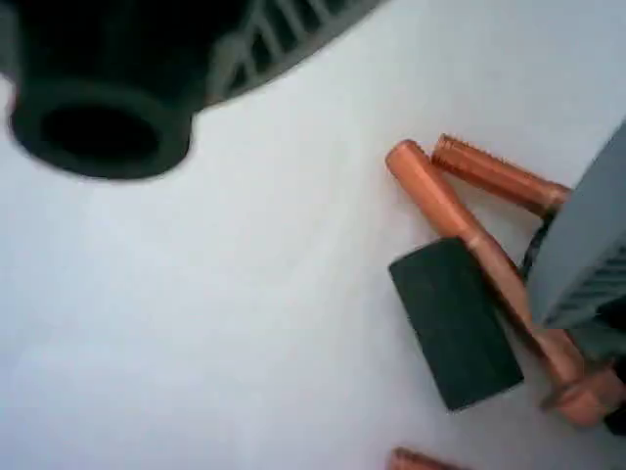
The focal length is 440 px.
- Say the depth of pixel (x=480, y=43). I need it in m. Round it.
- ~0.20 meters
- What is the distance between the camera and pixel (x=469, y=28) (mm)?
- ~198 millimeters
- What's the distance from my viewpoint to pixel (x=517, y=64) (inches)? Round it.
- ~8 inches
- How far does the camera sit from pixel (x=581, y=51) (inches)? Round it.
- ~8 inches
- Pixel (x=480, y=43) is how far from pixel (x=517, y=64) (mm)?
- ~19 millimeters
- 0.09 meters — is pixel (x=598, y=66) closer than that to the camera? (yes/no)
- No
